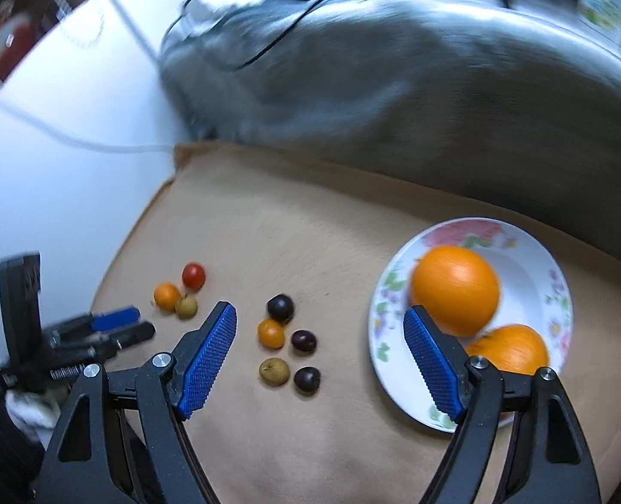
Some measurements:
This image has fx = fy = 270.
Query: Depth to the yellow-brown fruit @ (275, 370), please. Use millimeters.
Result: 219 millimeters.
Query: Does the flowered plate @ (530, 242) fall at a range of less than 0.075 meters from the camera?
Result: No.
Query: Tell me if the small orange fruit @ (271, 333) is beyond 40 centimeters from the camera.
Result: No.
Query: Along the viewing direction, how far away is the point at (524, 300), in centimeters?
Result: 17.3 centimeters.
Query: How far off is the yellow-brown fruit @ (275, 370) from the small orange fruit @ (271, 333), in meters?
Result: 0.036 meters.
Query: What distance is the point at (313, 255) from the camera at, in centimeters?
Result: 27.7 centimeters.
